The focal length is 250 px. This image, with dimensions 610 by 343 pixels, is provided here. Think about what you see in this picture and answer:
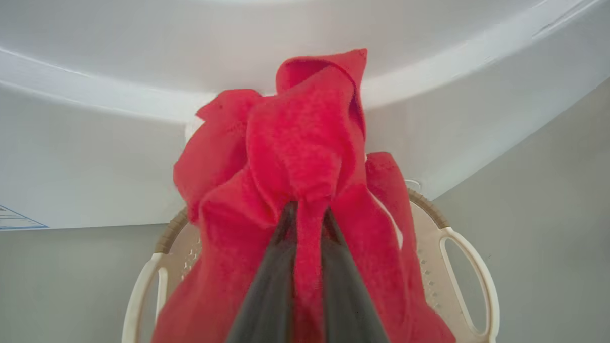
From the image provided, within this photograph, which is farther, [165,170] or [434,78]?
[165,170]

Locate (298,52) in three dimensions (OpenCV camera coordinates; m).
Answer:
(-0.004, -0.074, 0.154)

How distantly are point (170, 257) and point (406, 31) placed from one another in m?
0.250

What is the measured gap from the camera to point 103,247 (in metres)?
0.313

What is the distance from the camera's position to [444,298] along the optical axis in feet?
0.806

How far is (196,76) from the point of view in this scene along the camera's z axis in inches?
6.44

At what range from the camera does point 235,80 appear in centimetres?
16.9

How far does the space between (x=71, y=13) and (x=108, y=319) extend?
12.97 inches

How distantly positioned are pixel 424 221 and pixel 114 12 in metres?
0.317

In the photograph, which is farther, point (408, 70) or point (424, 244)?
point (424, 244)

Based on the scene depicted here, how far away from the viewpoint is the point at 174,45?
5.81 inches

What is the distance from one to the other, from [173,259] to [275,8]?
21.3 cm

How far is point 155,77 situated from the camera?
0.526ft

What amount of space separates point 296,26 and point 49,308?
16.31 inches

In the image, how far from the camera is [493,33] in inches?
5.36

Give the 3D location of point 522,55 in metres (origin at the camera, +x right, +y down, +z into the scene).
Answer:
(0.132, -0.071, 0.142)

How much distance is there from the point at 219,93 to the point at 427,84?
14.2cm

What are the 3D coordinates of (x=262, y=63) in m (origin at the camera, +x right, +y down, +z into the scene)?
(-0.027, -0.070, 0.160)

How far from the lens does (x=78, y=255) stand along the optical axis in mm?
301

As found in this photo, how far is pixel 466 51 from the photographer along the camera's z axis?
14.6 cm

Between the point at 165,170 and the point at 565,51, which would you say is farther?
the point at 165,170
